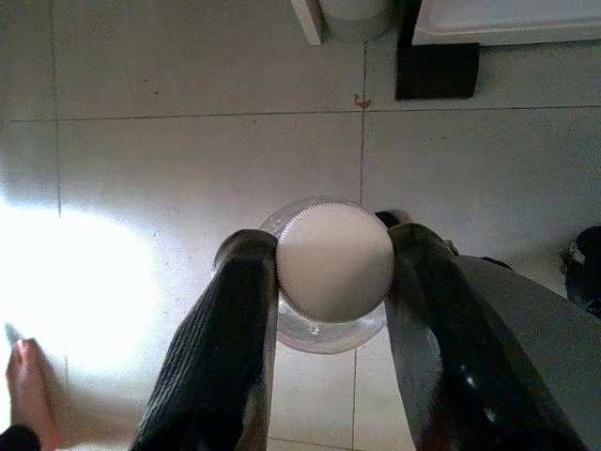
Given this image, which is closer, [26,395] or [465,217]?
[465,217]

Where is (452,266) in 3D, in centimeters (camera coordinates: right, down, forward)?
(2.9, 0.8, 7.4)

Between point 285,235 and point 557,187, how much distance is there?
24.18 inches

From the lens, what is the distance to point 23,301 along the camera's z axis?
78.9cm

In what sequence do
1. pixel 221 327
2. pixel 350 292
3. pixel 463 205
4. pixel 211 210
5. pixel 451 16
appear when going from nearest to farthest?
pixel 221 327 < pixel 350 292 < pixel 451 16 < pixel 463 205 < pixel 211 210

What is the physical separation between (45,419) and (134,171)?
0.545 meters

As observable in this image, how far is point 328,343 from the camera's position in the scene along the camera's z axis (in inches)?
4.36

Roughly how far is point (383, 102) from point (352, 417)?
1.737ft

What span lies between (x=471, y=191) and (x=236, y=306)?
1.946ft

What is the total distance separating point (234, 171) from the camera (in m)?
0.659

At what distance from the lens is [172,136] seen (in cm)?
67.7

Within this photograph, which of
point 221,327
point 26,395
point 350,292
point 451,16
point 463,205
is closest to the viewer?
point 221,327

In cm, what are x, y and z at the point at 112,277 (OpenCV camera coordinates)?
(-37.0, 10.2, 73.6)

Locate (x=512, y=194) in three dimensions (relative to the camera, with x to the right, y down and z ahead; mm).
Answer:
(316, -45, 579)

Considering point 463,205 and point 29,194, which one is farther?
point 29,194

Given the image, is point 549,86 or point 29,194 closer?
point 549,86

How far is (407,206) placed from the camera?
60.8cm

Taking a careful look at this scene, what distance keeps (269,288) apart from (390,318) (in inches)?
1.36

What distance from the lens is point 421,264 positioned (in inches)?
2.98

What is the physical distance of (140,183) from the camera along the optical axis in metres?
0.702

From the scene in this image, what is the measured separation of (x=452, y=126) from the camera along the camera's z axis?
0.585 m

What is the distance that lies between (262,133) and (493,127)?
36.2cm

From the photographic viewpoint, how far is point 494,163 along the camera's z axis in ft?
1.899
